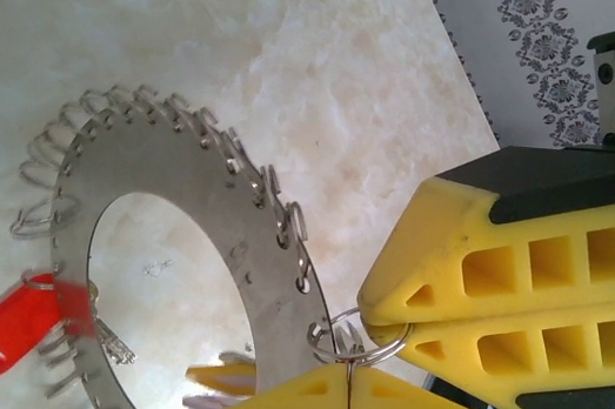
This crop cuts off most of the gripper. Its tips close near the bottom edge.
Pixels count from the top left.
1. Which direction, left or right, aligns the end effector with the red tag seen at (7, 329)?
Looks like left.
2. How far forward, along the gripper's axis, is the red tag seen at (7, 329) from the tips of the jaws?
77 mm ahead.
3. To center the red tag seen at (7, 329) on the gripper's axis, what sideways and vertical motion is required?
You'd move 139 mm to the left and 49 mm down.
